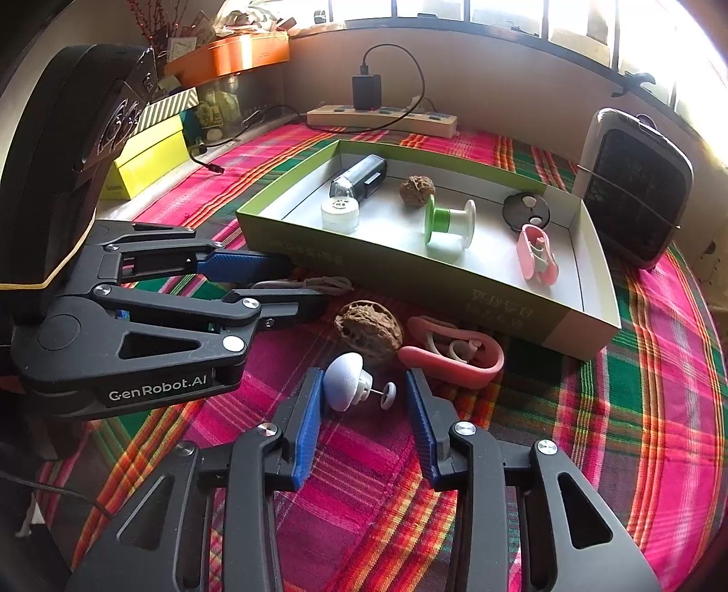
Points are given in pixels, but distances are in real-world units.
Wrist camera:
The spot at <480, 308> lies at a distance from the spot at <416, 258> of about 0.043 m.
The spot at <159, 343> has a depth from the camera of 0.069 m.
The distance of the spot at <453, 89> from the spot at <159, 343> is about 0.553 m.
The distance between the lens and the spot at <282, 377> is 0.131 m.
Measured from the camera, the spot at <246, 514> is 0.044 m away.
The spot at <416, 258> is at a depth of 0.129 m.
